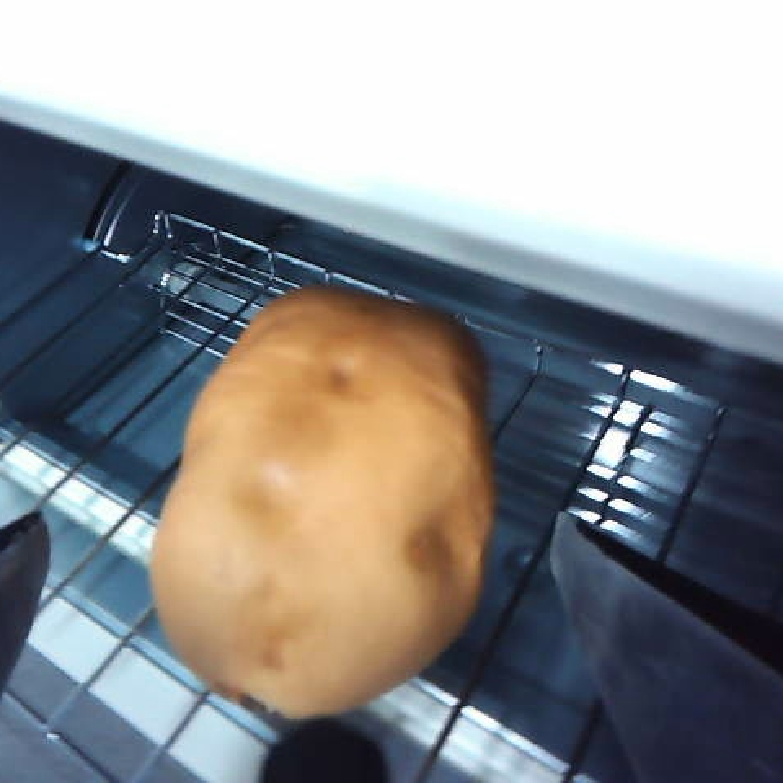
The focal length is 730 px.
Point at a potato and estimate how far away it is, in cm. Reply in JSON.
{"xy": [327, 496], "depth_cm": 12.0}
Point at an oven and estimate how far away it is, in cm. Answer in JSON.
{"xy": [516, 147], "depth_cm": 7.5}
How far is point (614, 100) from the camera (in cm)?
6.8
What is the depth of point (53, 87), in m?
0.097
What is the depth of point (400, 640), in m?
0.119
